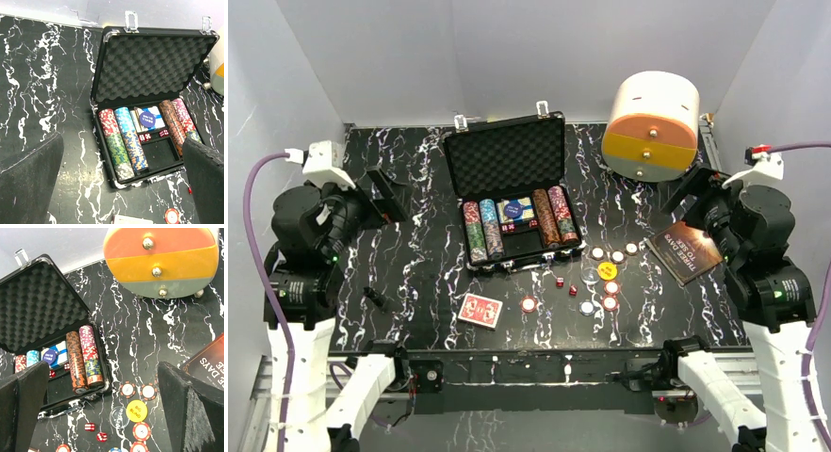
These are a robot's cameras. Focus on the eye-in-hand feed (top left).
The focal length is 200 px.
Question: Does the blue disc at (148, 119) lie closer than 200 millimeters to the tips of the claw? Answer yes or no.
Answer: no

